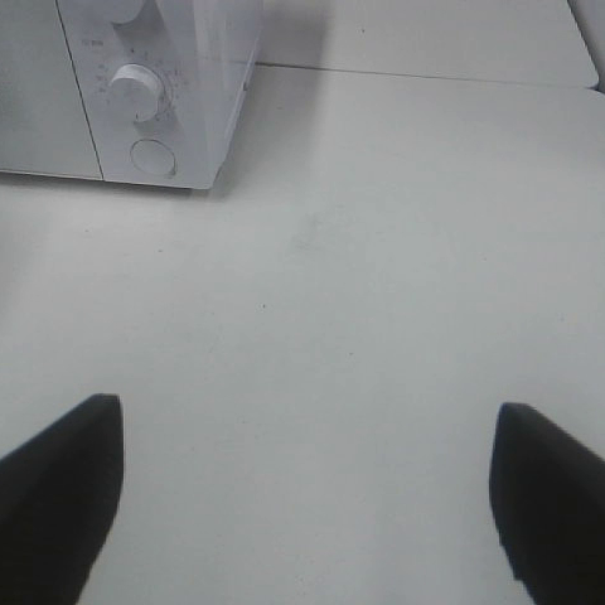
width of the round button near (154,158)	3.6 centimeters
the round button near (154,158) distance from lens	51.1 centimeters
